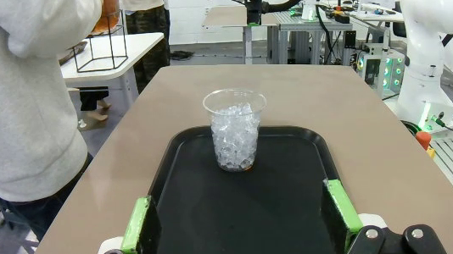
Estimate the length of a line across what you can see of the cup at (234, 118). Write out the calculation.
Actual size ≈ 12.6 cm
Endpoints: (234, 89), (234, 171)
Size in the image = 171 - 89 = 82 px
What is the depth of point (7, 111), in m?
0.38
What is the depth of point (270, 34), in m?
2.84
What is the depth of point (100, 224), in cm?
35.7
